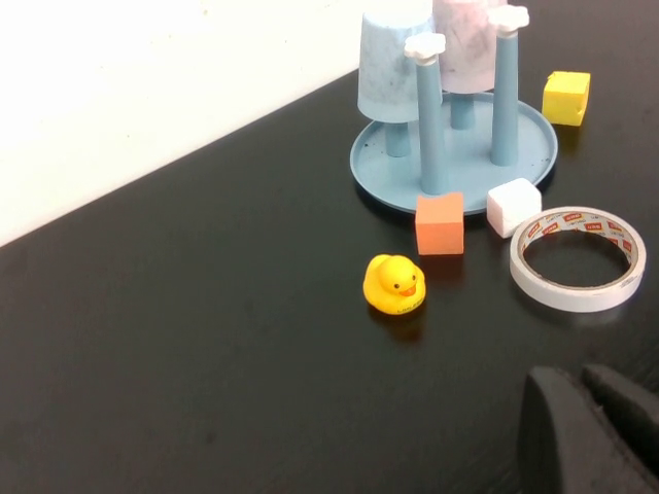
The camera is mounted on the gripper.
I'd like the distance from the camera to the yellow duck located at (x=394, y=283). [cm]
48.1 cm.
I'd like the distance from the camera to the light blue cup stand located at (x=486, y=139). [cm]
65.3 cm.
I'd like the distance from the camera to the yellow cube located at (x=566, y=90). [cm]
63.2 cm.
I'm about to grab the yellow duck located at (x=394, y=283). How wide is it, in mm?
49 mm.
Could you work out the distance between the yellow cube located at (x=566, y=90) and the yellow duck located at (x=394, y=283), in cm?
30.4 cm.
